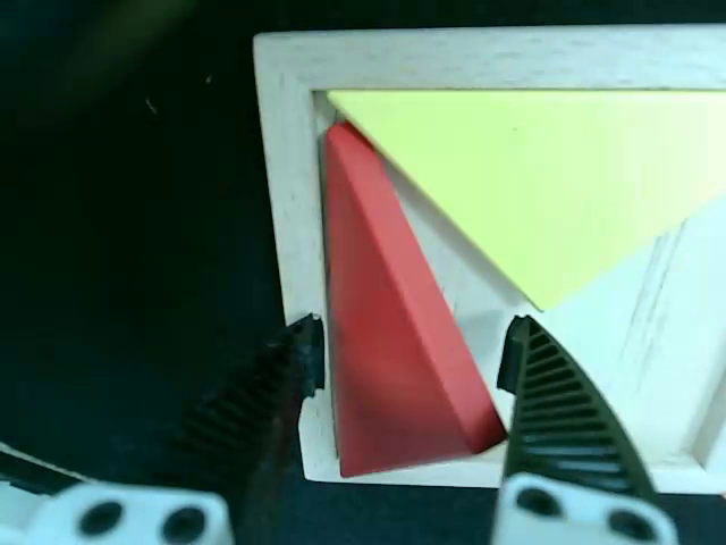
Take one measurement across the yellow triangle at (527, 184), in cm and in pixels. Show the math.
Actual span ~ 4.6 cm
Edge pixels: (527, 91), (527, 295)
Apparent span = 295 - 91 = 204 px
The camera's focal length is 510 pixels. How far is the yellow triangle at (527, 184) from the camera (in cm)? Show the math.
Depth = focal length * actual span / apparent span = 510 * 4.6 / 204 = 11.5 cm
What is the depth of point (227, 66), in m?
0.106
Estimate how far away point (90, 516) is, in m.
0.073
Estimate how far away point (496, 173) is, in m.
0.108
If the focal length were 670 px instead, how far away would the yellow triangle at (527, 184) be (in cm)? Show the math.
Depth = focal length * actual span / apparent span = 670 * 4.6 / 204 = 15.1 cm
